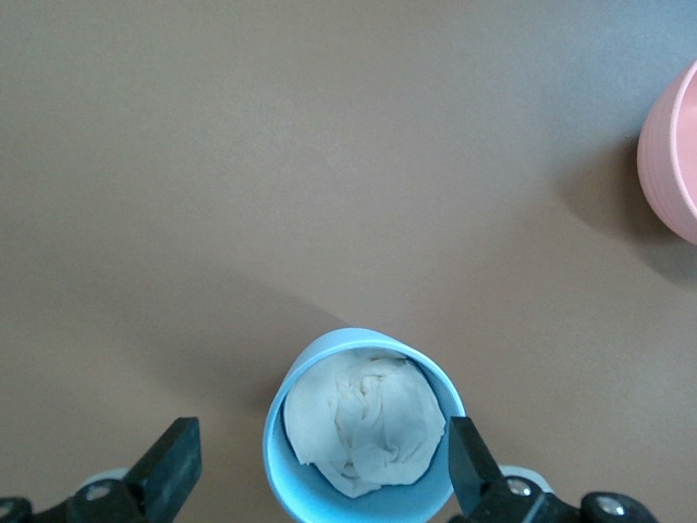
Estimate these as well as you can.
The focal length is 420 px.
* **farther-by pixel (x=522, y=96) vs the crumpled white wad located at (x=365, y=426):** 8.6 centimeters
* **farther-by pixel (x=646, y=341) vs pixel (x=295, y=481):** 9.8 centimeters
* **farther-by pixel (x=267, y=371) vs pixel (x=327, y=470):** 7.3 centimeters
* **pixel (x=485, y=437) distance to camera:** 27.1 centimeters
* **depth reading for pixel (x=364, y=49):** 26.3 centimeters
* **direct distance pixel (x=522, y=96)–the crumpled white wad located at (x=365, y=426):** 22.6 centimeters
* **pixel (x=485, y=437) ↔ pixel (x=646, y=341) distance:** 12.7 centimeters
